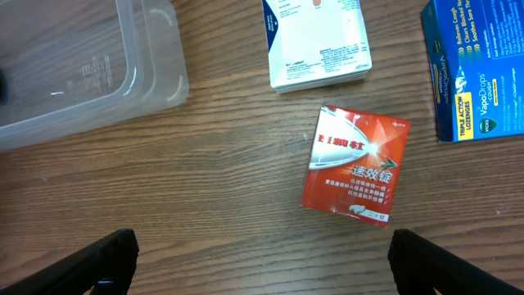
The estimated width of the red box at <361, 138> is 0.068 meters.
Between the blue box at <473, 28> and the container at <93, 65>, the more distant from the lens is the container.
